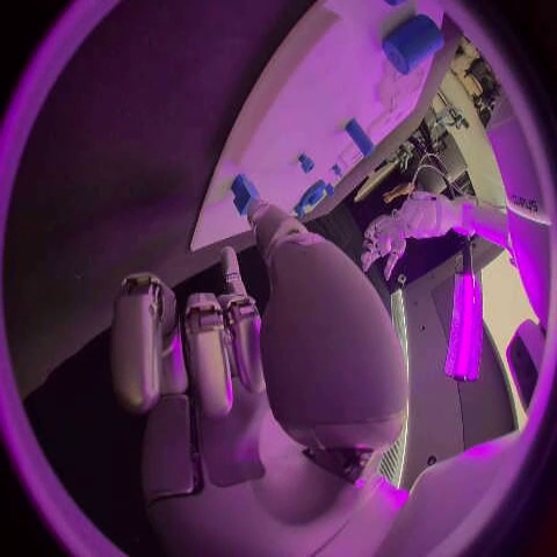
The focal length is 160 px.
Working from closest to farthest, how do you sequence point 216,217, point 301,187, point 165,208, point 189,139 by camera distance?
point 189,139, point 165,208, point 216,217, point 301,187

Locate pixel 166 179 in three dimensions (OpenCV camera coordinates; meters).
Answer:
(-0.077, -0.057, 0.087)

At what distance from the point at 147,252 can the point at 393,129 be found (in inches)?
21.07

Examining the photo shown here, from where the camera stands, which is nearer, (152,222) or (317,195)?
(152,222)

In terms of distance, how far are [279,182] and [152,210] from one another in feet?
0.49

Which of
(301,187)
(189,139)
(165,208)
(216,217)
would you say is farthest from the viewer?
(301,187)

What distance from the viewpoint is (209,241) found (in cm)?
19.8

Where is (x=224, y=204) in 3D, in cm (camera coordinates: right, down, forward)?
(-5.3, -6.4, 15.6)

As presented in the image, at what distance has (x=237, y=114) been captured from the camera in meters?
0.08

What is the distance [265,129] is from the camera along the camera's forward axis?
0.286ft

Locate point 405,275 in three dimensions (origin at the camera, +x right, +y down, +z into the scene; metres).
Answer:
(2.219, -0.043, 2.089)

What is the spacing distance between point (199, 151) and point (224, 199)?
58 millimetres

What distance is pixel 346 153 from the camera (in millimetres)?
222

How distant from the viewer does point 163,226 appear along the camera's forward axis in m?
0.12

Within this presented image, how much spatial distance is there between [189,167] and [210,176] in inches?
0.95

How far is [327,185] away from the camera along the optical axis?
0.34 meters

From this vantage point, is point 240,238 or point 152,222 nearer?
point 152,222

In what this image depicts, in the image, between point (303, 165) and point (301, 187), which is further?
point (301, 187)

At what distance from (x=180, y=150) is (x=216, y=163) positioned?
0.03 m

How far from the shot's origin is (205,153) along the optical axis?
0.311ft

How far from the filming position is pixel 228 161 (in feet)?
0.36

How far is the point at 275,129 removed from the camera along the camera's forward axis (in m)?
0.09

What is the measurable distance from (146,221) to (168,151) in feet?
0.17
